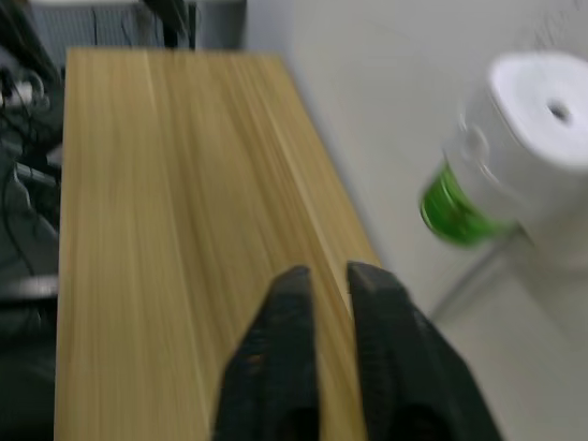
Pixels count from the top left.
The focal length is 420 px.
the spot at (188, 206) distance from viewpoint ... 16 inches
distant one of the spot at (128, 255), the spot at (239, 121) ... The spot at (239, 121)
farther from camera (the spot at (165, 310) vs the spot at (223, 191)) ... The spot at (223, 191)
